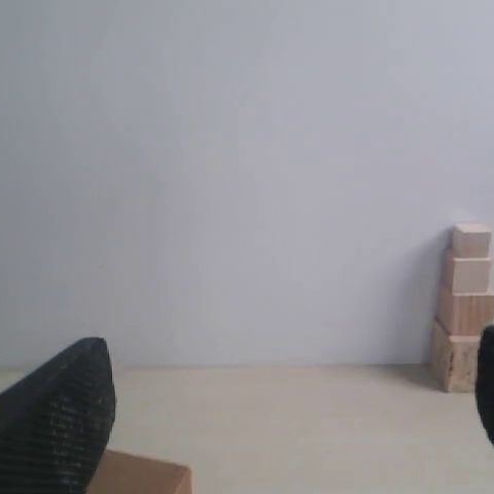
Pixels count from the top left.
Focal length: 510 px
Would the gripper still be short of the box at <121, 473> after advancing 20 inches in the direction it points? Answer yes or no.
No.
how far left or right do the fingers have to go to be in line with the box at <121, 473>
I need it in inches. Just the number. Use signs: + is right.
-5.4
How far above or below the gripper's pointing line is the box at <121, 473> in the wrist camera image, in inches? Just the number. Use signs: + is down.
10.7
